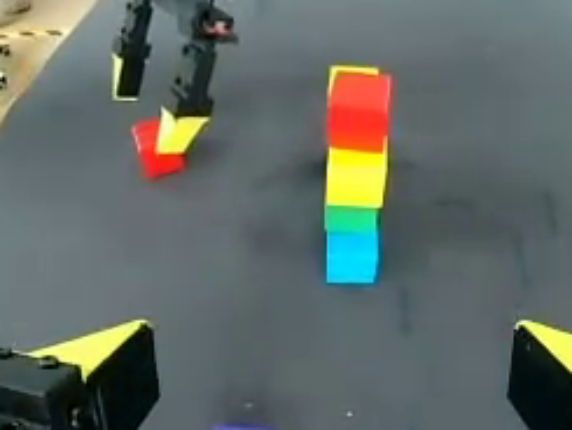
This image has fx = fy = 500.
<question>Pushing a blind up over this picture from the bottom, which disappears first: the yellow cube seen at x=353, y=174 or the red cube seen at x=360, y=96?</question>
<answer>The yellow cube</answer>
<question>If a gradient fades the image to black at its bottom edge, which of the red cube seen at x=360, y=96 or the yellow cube seen at x=353, y=174 would be dimmed more?</question>
<answer>The yellow cube</answer>
